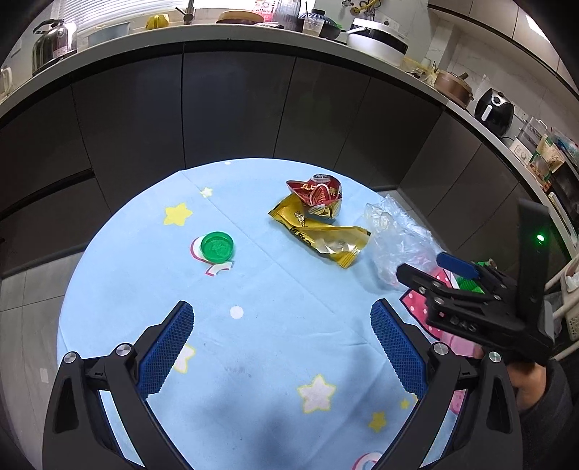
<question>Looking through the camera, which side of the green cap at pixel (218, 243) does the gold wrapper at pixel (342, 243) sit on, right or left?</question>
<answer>Right</answer>
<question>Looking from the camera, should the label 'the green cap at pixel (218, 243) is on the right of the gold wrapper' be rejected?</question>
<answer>Yes</answer>
